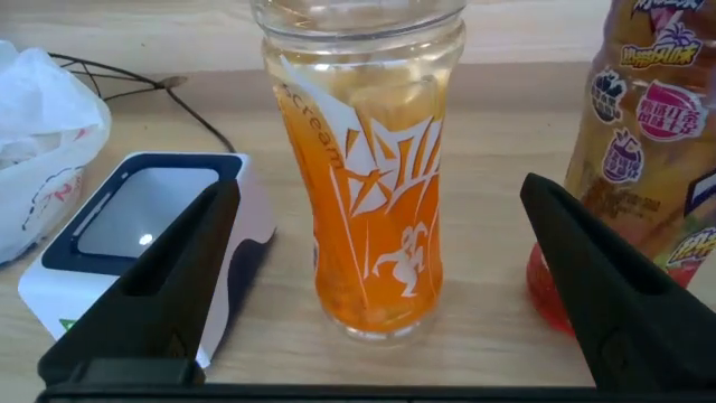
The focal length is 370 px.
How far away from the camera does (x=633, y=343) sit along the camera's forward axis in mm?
74

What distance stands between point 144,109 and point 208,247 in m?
0.474

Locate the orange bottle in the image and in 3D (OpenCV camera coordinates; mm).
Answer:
(375, 202), at (7, 0, 137)

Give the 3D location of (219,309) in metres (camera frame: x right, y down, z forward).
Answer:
(-0.076, 0.059, 0.200)

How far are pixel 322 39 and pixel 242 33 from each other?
48.4 centimetres

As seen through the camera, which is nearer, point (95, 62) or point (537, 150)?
point (537, 150)

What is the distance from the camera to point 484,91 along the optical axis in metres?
0.409

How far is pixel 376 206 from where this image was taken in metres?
0.138

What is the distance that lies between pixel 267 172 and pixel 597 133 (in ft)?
0.854

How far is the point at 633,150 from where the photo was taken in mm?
126

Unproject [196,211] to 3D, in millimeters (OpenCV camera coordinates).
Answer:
(-45, 2, 101)

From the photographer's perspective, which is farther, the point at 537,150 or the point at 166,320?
the point at 537,150

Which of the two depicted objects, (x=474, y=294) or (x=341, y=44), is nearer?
(x=341, y=44)

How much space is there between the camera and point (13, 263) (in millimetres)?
272

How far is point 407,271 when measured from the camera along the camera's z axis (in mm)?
165

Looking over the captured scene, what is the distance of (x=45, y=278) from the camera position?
17.8 cm

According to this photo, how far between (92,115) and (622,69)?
30.9 centimetres

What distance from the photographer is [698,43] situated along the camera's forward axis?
0.100m
